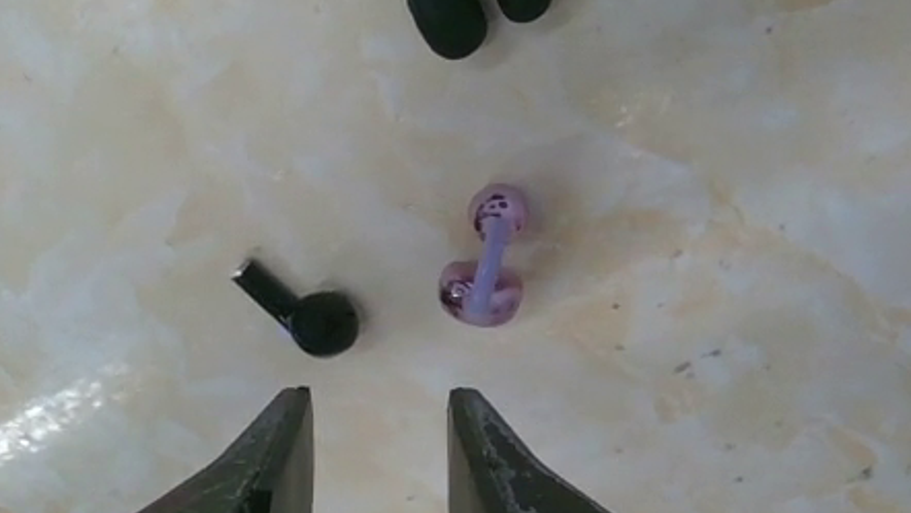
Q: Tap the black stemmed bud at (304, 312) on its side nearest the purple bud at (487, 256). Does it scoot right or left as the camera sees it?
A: Left
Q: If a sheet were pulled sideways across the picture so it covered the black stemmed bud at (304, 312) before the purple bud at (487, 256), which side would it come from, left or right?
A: Left
